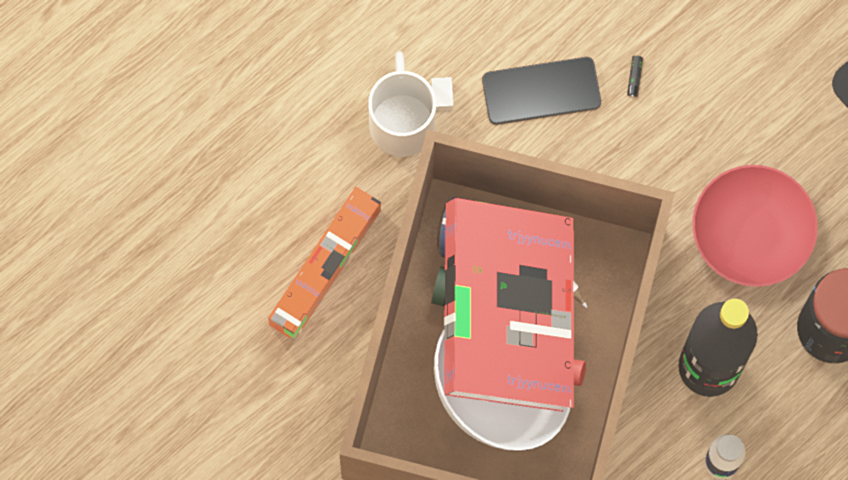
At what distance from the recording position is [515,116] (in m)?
3.961

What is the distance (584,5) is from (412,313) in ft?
1.468

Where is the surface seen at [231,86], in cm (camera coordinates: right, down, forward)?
(-23.8, -18.9, 397.5)

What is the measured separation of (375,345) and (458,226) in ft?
0.551

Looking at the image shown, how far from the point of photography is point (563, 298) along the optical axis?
3.762 m

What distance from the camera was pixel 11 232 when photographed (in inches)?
154.66

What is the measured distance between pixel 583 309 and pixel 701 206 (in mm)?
191

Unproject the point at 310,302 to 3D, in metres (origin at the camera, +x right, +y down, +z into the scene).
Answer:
(-0.136, 0.075, 3.866)

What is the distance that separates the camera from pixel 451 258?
371.4cm

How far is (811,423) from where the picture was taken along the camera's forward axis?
388.1cm

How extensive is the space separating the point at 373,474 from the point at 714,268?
49.0 centimetres

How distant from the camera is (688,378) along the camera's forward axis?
12.631 feet

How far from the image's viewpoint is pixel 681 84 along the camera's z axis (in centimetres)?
398.1

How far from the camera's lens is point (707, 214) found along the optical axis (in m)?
3.927
